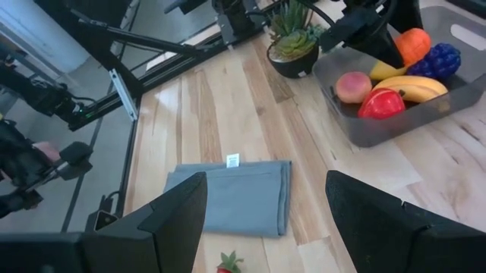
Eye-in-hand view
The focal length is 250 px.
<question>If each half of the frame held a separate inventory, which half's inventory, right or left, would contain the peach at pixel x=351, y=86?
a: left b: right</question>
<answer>b: right</answer>
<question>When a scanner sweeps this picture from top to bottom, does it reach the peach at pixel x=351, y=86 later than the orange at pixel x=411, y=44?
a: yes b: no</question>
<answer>a: yes</answer>
